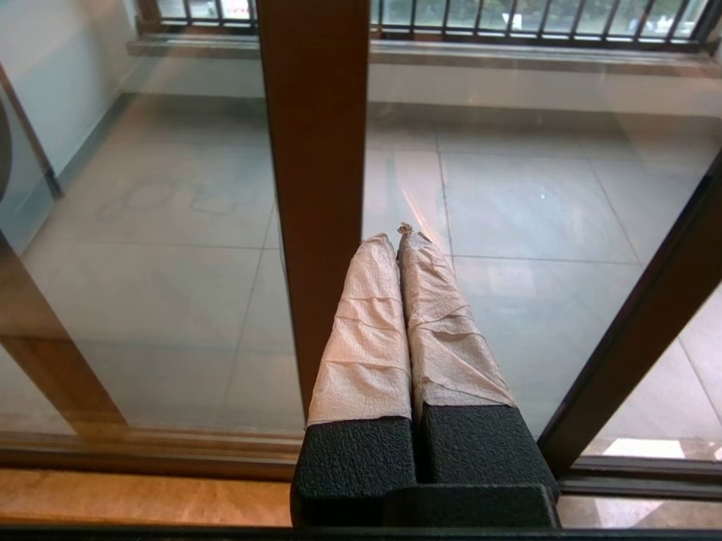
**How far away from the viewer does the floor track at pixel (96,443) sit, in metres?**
It's 1.071 m away.

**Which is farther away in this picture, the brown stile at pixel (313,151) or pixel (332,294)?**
Pixel (332,294) is more distant.

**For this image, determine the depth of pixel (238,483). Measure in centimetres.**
108.7 cm, roughly.

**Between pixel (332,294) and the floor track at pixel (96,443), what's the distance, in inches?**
Straight line: 33.8 in.

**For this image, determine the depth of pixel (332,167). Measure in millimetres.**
Pixel (332,167) sits about 410 mm away.

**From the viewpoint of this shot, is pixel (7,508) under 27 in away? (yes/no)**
No.

